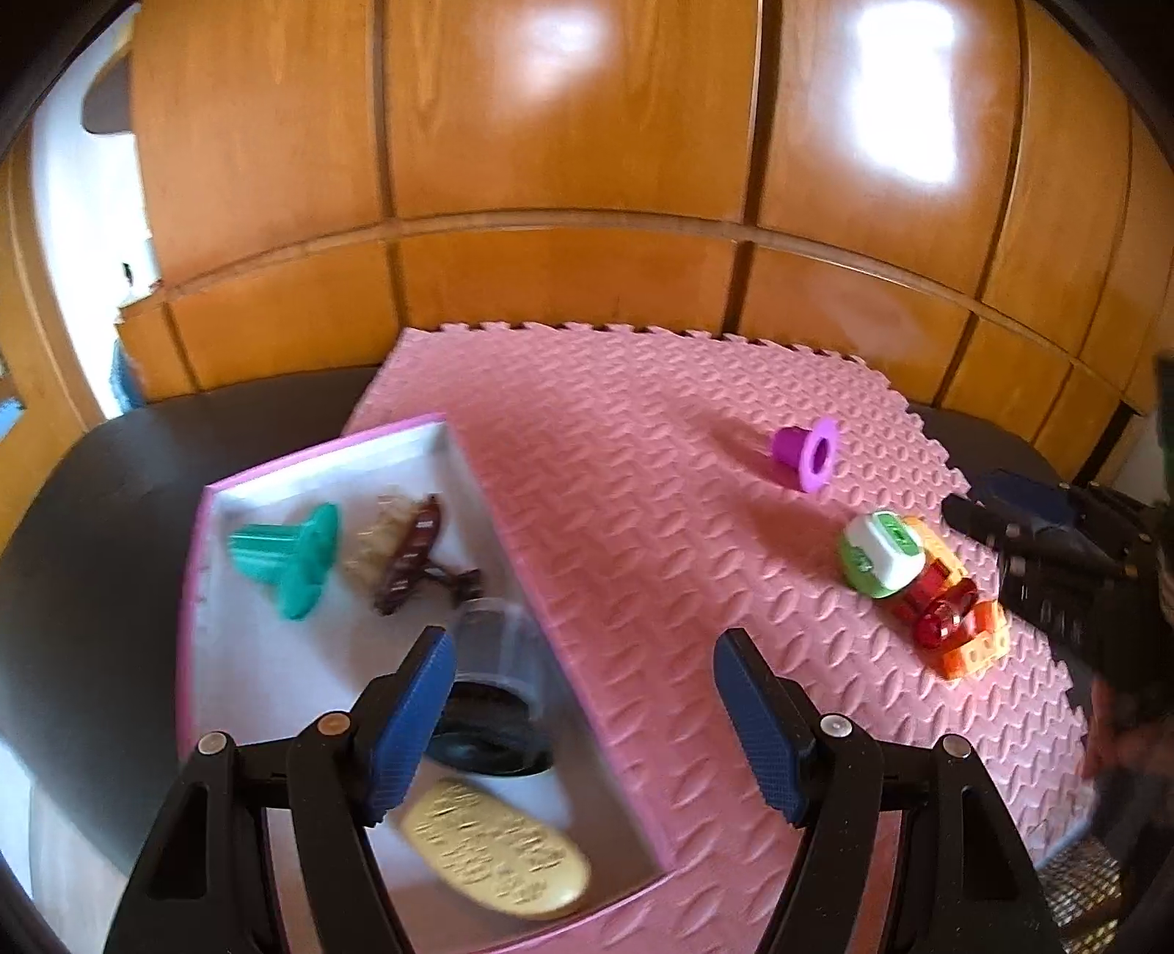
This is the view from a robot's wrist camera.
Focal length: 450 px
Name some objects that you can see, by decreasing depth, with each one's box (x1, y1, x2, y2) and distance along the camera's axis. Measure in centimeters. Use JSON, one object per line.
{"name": "pink foam mat", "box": [347, 325, 1093, 954], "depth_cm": 29.5}
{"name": "purple plastic spool", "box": [771, 418, 839, 493], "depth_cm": 28.7}
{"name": "orange plastic block", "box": [903, 516, 969, 589], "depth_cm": 24.4}
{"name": "red plastic toy", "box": [913, 578, 978, 650], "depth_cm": 20.7}
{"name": "green plastic plunger", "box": [227, 503, 339, 620], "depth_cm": 19.8}
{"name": "beige plastic toy", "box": [343, 489, 420, 593], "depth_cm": 18.8}
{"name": "yellow oval soap bar", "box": [399, 779, 590, 920], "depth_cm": 12.4}

